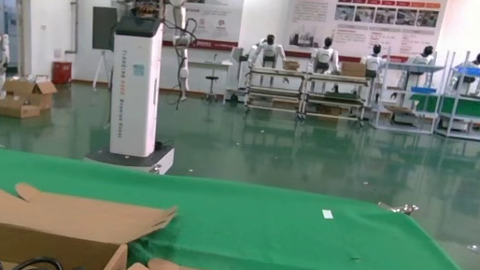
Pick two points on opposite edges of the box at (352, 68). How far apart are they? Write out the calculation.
Real size: about 35.2 cm
Edge pixels: (341, 68), (365, 70)
Apparent size = sqrt((365 - 341)^2 + (70 - 68)^2) = 24 px
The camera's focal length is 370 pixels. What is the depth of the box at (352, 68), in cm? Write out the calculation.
Depth = focal length * real size / apparent size = 370 * 35.2 / 24 = 542.7 cm
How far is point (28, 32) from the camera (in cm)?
616.5
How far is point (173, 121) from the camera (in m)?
4.906
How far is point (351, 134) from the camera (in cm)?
505.4
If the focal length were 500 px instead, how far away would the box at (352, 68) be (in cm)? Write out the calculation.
Depth = focal length * real size / apparent size = 500 * 35.2 / 24 = 733.3 cm
